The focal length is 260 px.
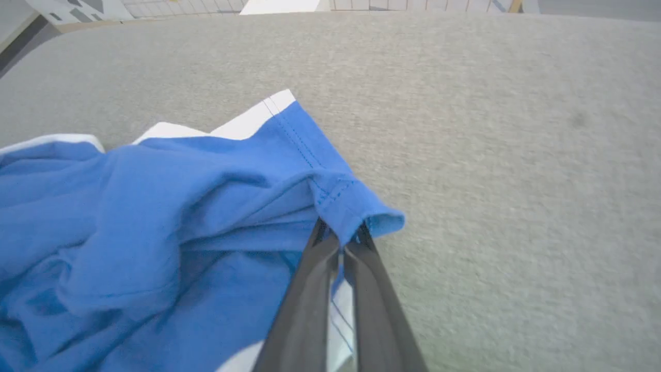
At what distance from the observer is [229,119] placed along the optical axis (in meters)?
0.18

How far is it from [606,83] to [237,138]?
0.772ft

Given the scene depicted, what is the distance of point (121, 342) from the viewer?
4.35 inches

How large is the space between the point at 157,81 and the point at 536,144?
291mm

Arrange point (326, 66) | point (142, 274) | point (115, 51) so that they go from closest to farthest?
point (142, 274)
point (326, 66)
point (115, 51)

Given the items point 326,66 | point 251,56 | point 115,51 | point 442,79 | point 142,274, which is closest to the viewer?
point 142,274

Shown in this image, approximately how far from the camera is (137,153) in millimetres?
123

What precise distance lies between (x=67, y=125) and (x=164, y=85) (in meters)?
0.10

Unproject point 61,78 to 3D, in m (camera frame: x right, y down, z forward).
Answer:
(-0.303, -0.119, 0.270)

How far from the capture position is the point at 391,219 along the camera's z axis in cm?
10.2

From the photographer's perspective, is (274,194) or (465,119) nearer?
(274,194)

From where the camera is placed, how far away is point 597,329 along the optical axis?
0.10m

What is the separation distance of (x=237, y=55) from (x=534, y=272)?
0.845ft

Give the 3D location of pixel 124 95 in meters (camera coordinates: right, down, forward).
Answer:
(-0.186, -0.080, 0.224)

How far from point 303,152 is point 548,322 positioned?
0.14m

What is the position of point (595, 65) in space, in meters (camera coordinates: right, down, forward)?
(0.173, -0.078, 0.160)

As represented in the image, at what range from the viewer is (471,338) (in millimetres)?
105

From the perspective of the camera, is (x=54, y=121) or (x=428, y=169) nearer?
(x=428, y=169)

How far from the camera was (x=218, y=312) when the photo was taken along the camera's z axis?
0.370 feet

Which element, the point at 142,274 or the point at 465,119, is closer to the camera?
the point at 142,274

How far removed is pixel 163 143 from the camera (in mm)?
154

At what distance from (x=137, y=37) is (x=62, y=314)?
30.3cm

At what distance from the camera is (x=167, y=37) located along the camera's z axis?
0.886 ft
